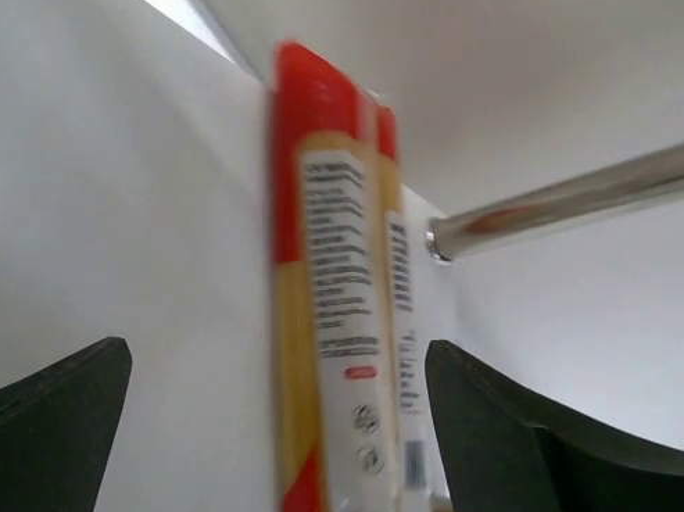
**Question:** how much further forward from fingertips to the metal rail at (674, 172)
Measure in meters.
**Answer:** Something like 0.112m.

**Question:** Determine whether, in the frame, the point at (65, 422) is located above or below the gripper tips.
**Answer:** In the frame, the point at (65, 422) is below the gripper tips.

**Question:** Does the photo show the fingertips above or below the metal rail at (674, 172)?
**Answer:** In the photo, the fingertips are below the metal rail at (674, 172).

